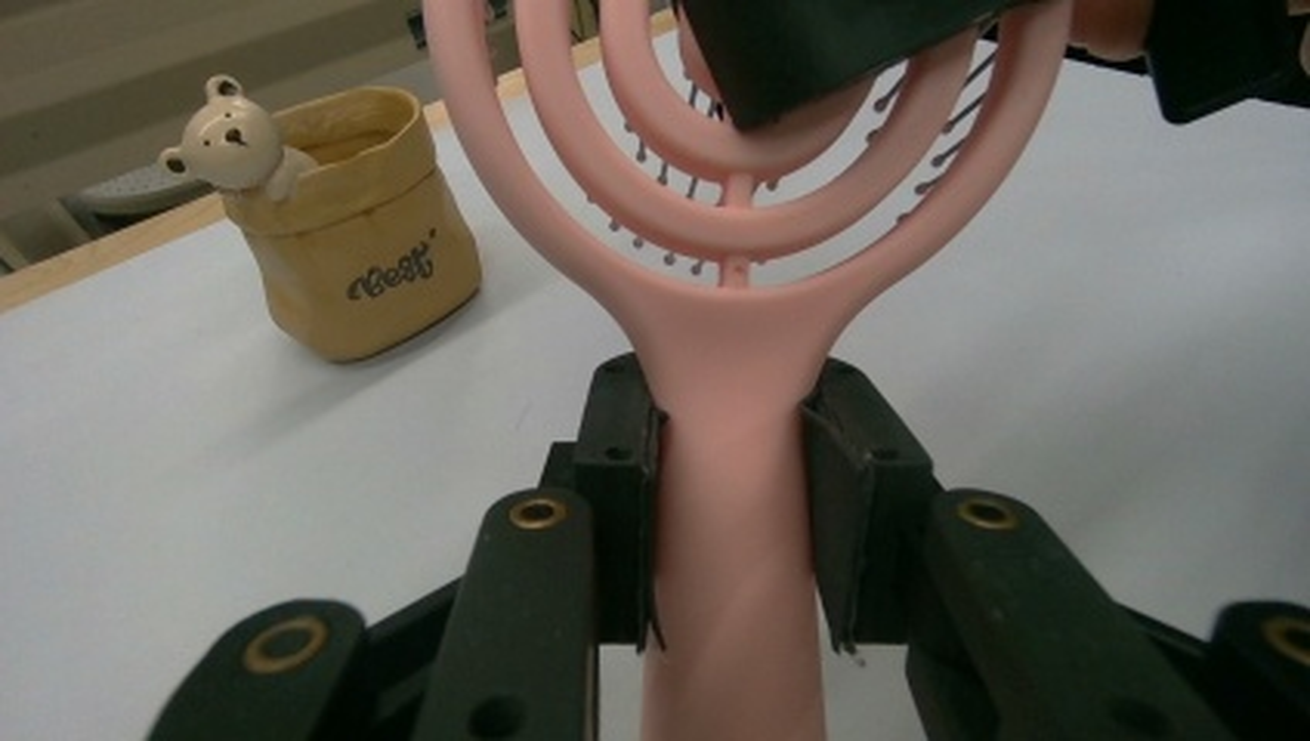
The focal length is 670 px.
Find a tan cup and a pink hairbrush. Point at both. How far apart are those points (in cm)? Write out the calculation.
Tan cup: pixel (363, 245), depth ≈ 23.9 cm
Pink hairbrush: pixel (733, 338), depth ≈ 8.1 cm
Difference across the image ≈ 12.1 cm
Depth difference = 23.9 − 8.1 = 15.8 cm
Straight-line distance = √(difference across the image² + depth difference²) = √(12.1² + 15.8²) = 19.9 cm
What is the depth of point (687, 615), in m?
0.08
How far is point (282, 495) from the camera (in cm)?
22.6
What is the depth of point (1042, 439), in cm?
20.2
